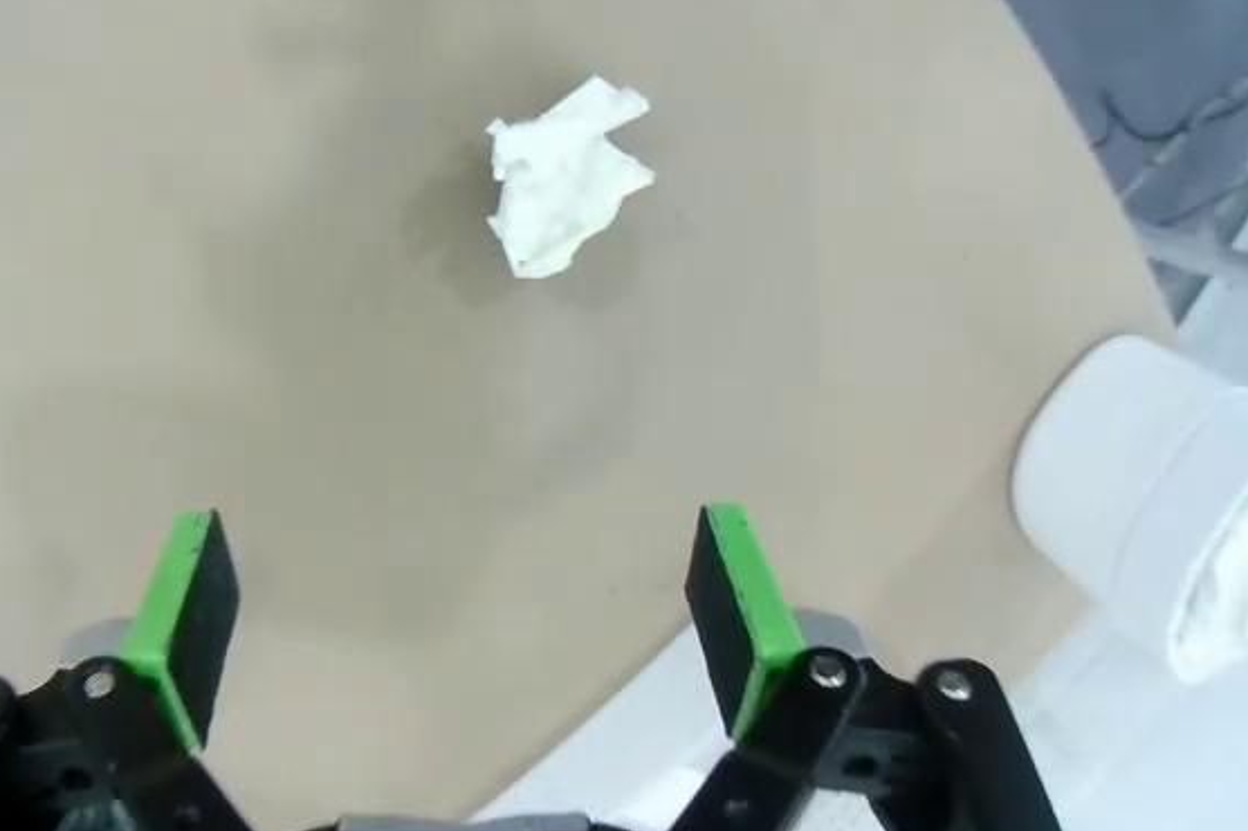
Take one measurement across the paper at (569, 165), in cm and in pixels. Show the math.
Real span ~ 4.6 cm
Opposite edges: (546, 113), (599, 232)
Span in pixels = sqrt((599 - 546)**2 + (232 - 113)**2) = 130 px
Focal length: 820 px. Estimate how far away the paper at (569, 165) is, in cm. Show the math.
Distance from the camera = focal length * real span / span in pixels = 820 * 4.6 / 130 = 29.0 cm
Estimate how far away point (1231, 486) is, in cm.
25.2
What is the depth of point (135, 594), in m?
0.329
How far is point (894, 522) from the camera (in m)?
0.381
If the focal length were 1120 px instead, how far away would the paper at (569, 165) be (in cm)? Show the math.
Distance from the camera = focal length * real span / span in pixels = 1120 * 4.6 / 130 = 39.6 cm
